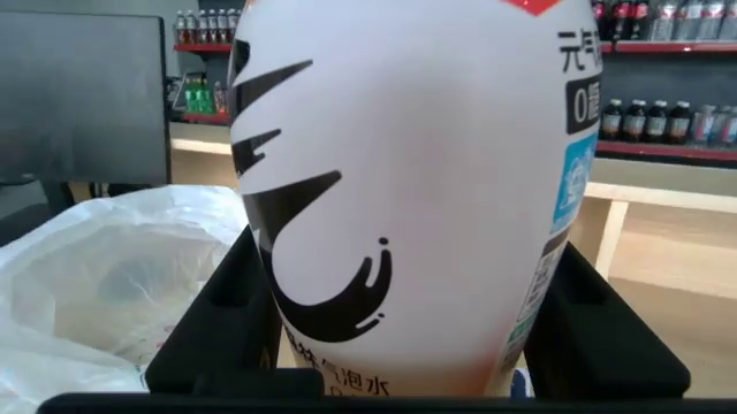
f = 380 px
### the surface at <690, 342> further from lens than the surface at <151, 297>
Nope

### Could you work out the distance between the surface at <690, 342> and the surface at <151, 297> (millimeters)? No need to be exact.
Roughly 651mm

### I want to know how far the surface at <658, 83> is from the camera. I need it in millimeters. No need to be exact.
Roughly 1557mm

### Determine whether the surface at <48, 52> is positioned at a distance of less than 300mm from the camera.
Nope

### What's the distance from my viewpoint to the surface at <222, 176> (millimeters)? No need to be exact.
Roughly 771mm

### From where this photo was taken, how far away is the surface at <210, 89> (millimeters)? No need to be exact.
Roughly 2207mm

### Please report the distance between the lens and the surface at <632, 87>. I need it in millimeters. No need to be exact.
Roughly 1594mm

